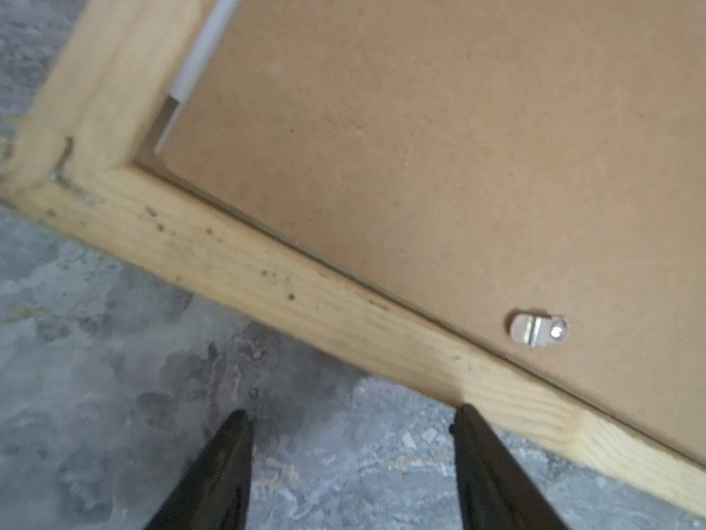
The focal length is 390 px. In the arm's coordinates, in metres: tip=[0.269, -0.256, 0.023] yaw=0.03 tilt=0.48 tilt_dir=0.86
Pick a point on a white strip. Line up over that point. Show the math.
White strip: at (229, 0)
Spot straight below the gripper: (331, 402)
Offset right in the image ≈ -0.023 m
Offset up in the image ≈ 0.093 m
Image right, in the arm's axes = (cos(yaw), sin(yaw)) = (cos(0.03), sin(0.03)) = (1.000, 0.030)
Image up, in the arm's axes = (-sin(yaw), cos(yaw)) = (-0.030, 1.000)
Move = offset right * image right + offset up * image up = -0.023 * (1.000, 0.030) + 0.093 * (-0.030, 1.000) = (-0.026, 0.092) m
Target = tip + move = (0.269, -0.256) + (-0.026, 0.092) = (0.243, -0.164) m
Length of the move = sqrt((-0.026)^2 + 0.092^2) = 0.096 m
Lined up before the move (within 0.02 m)? 0.096 >= 0.02, so no
